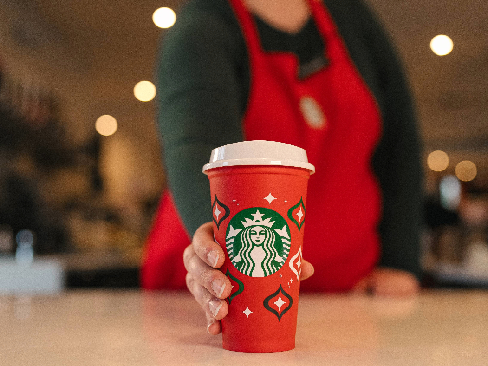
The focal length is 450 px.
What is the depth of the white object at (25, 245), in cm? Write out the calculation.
Edges: (25, 229), (24, 264)
Physical size ≈ 21.2 cm
Apparent size = sqrt((25 - 24)^2 + (264 - 229)^2) = 35 px
Depth = focal length * physical size / apparent size = 450 * 21.2 / 35 = 272.6 cm
